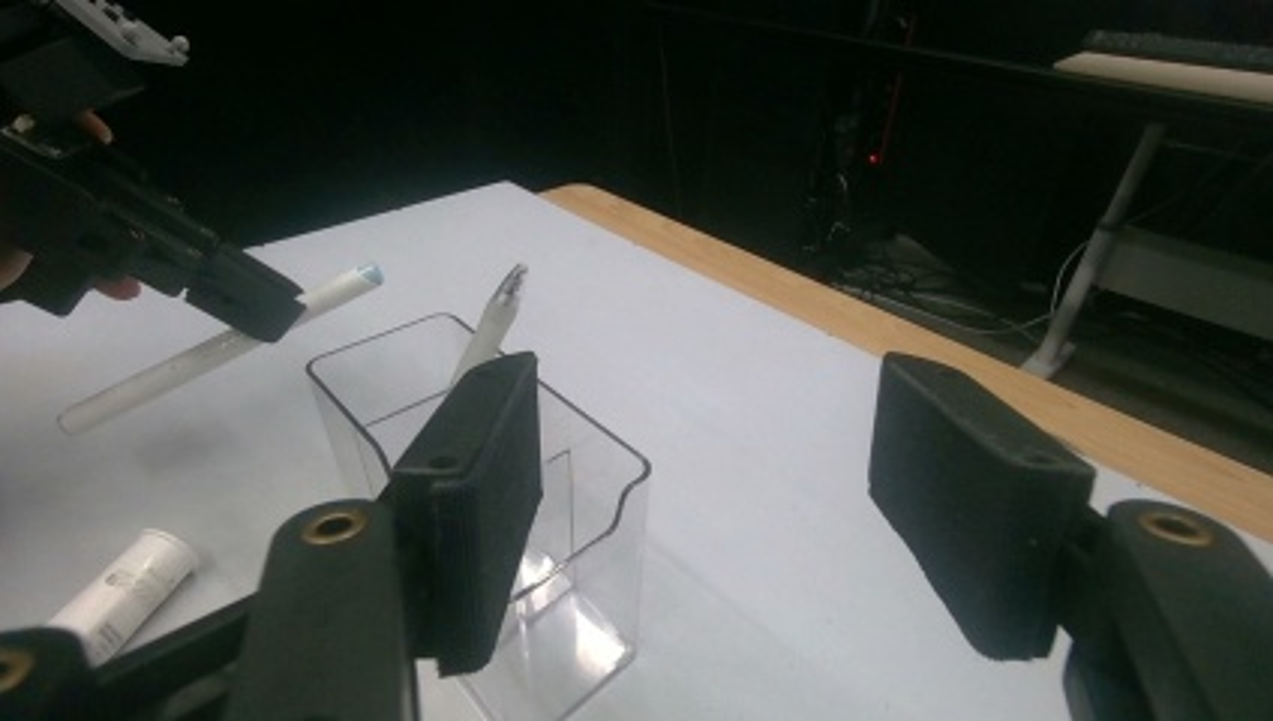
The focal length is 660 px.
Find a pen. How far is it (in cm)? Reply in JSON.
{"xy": [175, 371], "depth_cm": 28.4}
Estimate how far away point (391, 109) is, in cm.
103.8
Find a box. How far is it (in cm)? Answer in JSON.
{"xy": [382, 380], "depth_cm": 26.4}
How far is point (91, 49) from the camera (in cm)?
22.1
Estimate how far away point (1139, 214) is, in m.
1.485
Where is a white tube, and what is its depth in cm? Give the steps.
Position in the image: (118, 602)
Opposite edges: (104, 572), (149, 616)
Apparent size = √((149 - 104)² + (616 - 572)²) = 63 px
True size ≈ 2.4 cm
Depth = focal length × true size / apparent size = 660 × 2.4 / 63 = 25.1 cm
